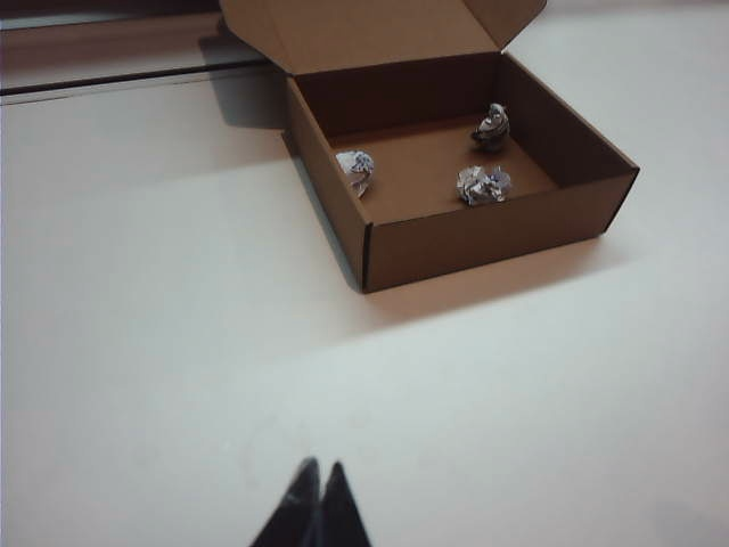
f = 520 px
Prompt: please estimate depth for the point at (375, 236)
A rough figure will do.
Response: ~312 mm

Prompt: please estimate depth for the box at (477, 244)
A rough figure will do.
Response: ~355 mm

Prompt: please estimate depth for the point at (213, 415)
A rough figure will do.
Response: ~286 mm

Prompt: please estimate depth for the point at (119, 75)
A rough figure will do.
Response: ~514 mm

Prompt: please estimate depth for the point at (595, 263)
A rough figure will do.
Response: ~386 mm

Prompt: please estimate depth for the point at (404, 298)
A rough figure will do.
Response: ~351 mm

